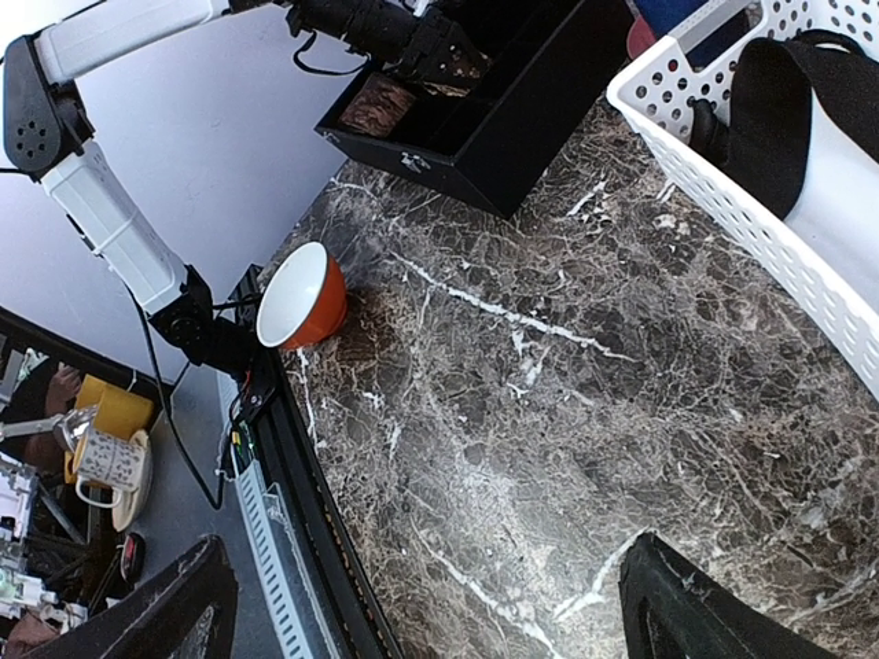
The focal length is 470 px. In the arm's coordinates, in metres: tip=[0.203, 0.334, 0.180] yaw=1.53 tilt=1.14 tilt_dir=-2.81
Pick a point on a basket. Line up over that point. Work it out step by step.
Basket: at (831, 282)
Spot straight below the gripper: (636, 568)
Error right in the picture: about 0.121 m
Error up in the picture: about 0.077 m
Picture right, in the arm's axes = (cos(yaw), sin(yaw)) = (cos(1.53), sin(1.53)) = (0.041, 0.999)
Picture up, in the arm's axes = (-sin(yaw), cos(yaw)) = (-0.999, 0.041)
Move = error right * picture right + error up * picture up = 0.121 * (0.041, 0.999) + 0.077 * (-0.999, 0.041) = (-0.072, 0.124) m
New position = tip + move = (0.203, 0.334) + (-0.072, 0.124) = (0.131, 0.458) m
Length of the move = sqrt((-0.072)^2 + 0.124^2) = 0.143 m
Already lined up (within 0.02 m)? 0.143 >= 0.02, so no
